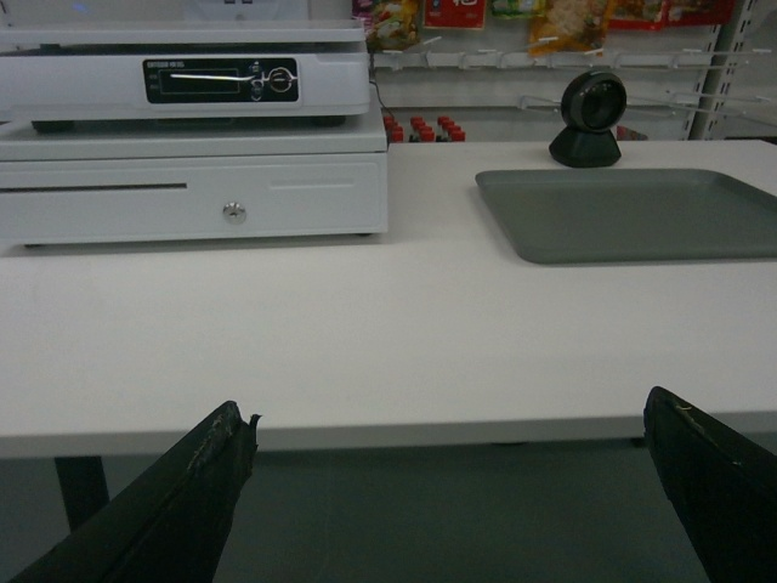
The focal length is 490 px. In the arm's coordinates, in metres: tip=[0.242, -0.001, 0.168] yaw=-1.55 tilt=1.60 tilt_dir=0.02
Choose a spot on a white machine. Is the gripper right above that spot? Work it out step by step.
White machine: at (182, 79)
Where the gripper would land: below the image
Gap right in the image: about -0.198 m
Gap up in the image: about 0.398 m
Image right, in the arm's axes = (cos(yaw), sin(yaw)) = (cos(-1.55), sin(-1.55)) = (0.021, -1.000)
Image up, in the arm's axes = (-sin(yaw), cos(yaw)) = (1.000, 0.021)
Move = gap right * image right + gap up * image up = -0.198 * (0.021, -1.000) + 0.398 * (1.000, 0.021) = (0.394, 0.206) m
New position = tip + move = (0.242, -0.001) + (0.394, 0.206) = (0.636, 0.205) m
Distance to move = sqrt(0.394^2 + 0.206^2) = 0.445 m
Lined up (within 0.02 m)? 0.445 >= 0.02, so no
